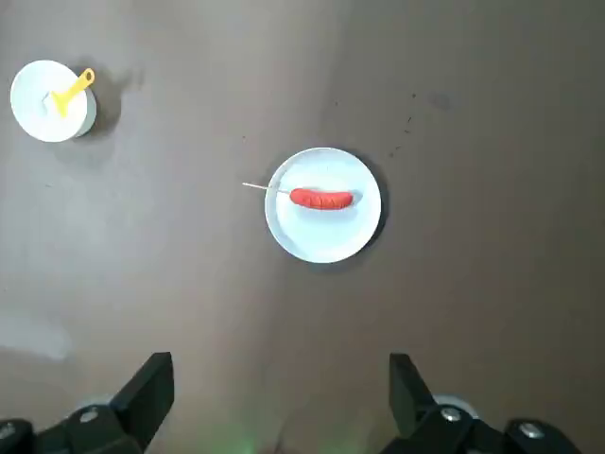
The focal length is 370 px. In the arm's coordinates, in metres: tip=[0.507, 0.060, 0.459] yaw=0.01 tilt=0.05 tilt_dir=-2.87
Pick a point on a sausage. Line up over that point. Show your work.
Sausage: at (305, 198)
Going straight down, the gripper lands at: (311, 226)
Error right in the image ~ -0.009 m
Error up in the image ~ 0.048 m
Image right, in the arm's axes = (cos(yaw), sin(yaw)) = (cos(0.01), sin(0.01)) = (1.000, 0.010)
Image up, in the arm's axes = (-sin(yaw), cos(yaw)) = (-0.010, 1.000)
Move = error right * image right + error up * image up = -0.009 * (1.000, 0.010) + 0.048 * (-0.010, 1.000) = (-0.009, 0.048) m
New position = tip + move = (0.507, 0.060) + (-0.009, 0.048) = (0.498, 0.108) m
Length of the move = sqrt((-0.009)**2 + 0.048**2) = 0.049 m
Lined up already (within 0.02 m)? 0.049 >= 0.02, so no
